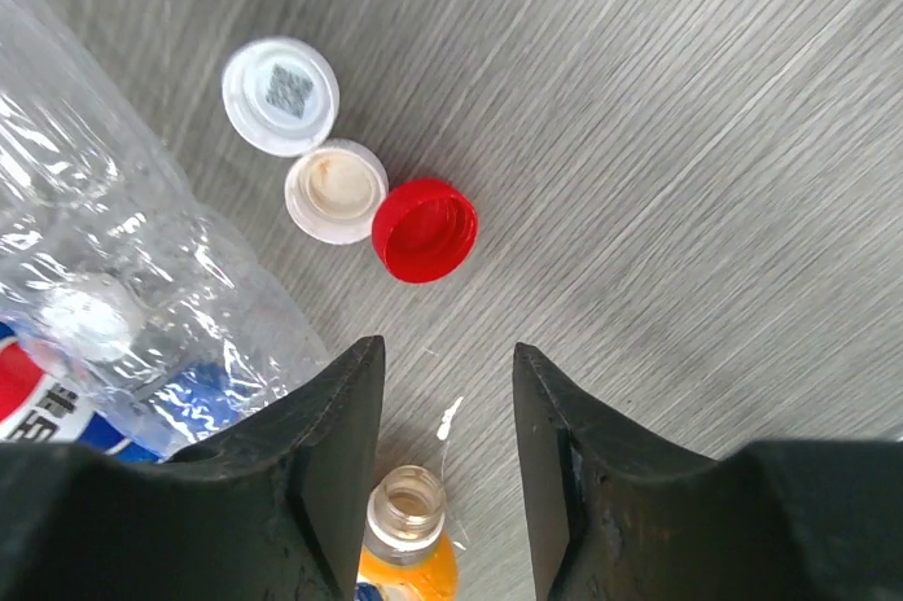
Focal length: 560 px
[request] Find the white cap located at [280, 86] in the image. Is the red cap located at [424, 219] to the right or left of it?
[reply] right
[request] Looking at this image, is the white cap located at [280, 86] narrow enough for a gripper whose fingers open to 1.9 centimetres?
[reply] No.
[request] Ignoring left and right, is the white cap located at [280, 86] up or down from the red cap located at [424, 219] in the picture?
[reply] up
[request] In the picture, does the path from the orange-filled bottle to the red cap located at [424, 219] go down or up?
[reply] up
